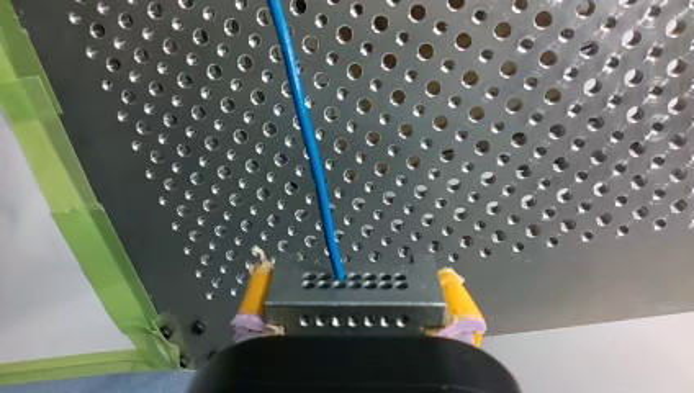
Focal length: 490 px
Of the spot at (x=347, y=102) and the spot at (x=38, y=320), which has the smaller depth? The spot at (x=347, y=102)
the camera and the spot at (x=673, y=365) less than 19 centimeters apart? No
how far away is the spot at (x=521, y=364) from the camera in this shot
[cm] 34.0 centimeters
